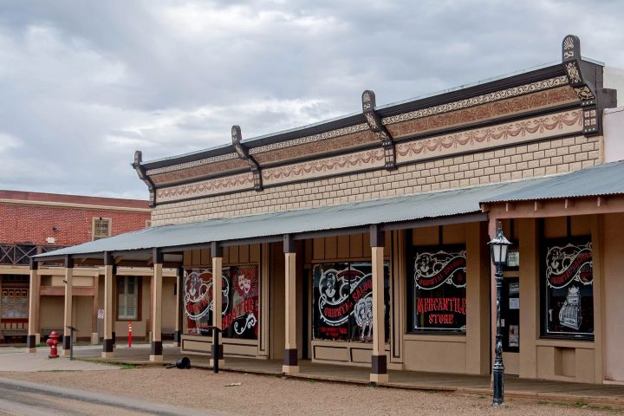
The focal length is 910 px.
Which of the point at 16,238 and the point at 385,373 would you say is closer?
the point at 385,373

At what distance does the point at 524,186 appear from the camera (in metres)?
16.8

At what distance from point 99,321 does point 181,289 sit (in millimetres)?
13090

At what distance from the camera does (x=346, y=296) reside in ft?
74.7

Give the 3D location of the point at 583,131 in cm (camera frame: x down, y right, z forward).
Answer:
(-144, 510, 1709)

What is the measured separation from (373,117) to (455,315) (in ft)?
16.4

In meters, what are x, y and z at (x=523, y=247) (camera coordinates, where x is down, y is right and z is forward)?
(0.78, 4.19, 18.06)

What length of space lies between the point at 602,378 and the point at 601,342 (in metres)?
0.63

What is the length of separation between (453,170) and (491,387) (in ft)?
19.8

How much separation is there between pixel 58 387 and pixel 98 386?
2.55 feet

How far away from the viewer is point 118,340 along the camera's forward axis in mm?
40594

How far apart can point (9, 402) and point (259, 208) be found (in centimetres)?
1145

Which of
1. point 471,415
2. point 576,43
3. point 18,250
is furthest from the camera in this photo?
point 18,250

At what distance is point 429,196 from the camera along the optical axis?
19.9 m

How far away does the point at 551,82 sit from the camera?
17516 mm

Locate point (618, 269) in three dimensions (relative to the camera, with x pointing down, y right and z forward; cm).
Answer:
(110, 542, 1609)

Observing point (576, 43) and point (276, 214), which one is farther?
point (276, 214)

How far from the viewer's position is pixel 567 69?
55.6 feet

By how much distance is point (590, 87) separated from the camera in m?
16.9

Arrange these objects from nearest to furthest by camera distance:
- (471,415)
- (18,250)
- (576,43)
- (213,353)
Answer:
(471,415), (576,43), (213,353), (18,250)

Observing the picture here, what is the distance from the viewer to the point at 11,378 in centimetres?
2048

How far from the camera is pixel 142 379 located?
19.7 meters
